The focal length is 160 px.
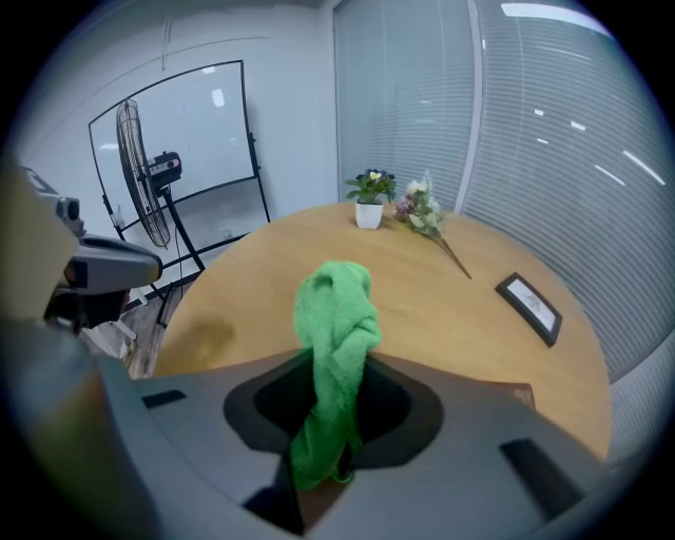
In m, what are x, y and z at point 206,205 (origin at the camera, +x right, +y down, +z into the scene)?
(-1.077, -0.543, 1.010)

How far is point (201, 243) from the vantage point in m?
1.15

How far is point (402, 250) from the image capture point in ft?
1.08

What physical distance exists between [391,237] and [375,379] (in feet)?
1.14

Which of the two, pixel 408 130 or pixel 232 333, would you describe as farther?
pixel 408 130

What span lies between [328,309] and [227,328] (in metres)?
0.18

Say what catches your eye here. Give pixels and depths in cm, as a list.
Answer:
- green cloth (335, 316): 9.6 cm

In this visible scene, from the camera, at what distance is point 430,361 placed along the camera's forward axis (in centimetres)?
15.4

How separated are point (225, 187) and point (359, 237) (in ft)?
4.19

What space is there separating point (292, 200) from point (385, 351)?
145.0cm

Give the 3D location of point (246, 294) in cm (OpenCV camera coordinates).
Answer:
(-15.1, 3.7, 23.6)

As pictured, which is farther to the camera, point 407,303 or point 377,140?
point 377,140

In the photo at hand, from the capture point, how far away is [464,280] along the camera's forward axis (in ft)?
0.84

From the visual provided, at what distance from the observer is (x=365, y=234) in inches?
15.02

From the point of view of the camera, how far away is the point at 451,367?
0.14 meters

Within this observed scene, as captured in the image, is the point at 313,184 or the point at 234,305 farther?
the point at 313,184

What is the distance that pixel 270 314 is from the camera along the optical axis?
208 millimetres

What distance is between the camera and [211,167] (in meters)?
0.78
